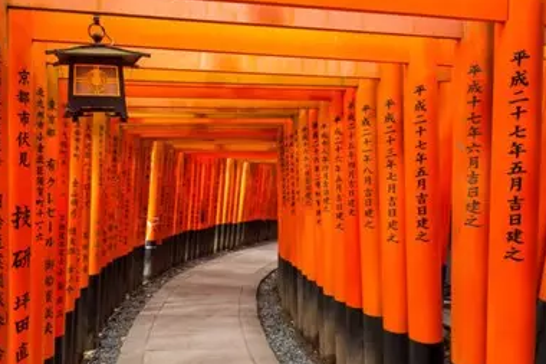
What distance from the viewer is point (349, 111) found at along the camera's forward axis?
25.7 ft

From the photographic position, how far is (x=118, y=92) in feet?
13.7

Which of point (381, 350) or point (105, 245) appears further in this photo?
point (105, 245)

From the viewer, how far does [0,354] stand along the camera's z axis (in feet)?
11.1

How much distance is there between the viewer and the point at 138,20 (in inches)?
196

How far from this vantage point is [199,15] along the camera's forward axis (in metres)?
4.05

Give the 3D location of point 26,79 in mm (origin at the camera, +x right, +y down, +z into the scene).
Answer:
(-1966, -812, 4063)

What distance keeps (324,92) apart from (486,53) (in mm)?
3603

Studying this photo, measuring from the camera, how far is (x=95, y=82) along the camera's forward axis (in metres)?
4.12

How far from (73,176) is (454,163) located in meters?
5.29

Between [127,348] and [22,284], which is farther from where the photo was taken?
[127,348]

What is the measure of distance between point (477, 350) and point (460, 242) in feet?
3.23

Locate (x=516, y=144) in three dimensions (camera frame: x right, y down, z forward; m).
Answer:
(1.86, -0.27, 4.24)

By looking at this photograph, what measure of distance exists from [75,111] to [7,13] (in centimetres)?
83

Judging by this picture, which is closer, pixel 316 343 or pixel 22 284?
pixel 22 284

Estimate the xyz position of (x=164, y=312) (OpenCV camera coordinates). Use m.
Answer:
(-2.56, 3.08, 11.86)

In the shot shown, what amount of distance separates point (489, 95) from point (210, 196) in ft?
61.8

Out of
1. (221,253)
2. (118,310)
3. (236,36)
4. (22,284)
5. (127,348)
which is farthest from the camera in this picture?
(221,253)

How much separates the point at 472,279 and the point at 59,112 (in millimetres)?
4780

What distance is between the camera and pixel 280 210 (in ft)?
48.0

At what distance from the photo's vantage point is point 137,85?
23.9 ft

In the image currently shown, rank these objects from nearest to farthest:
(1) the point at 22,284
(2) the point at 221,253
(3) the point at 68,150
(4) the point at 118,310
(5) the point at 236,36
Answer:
(1) the point at 22,284
(5) the point at 236,36
(3) the point at 68,150
(4) the point at 118,310
(2) the point at 221,253

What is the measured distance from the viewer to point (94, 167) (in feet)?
30.0
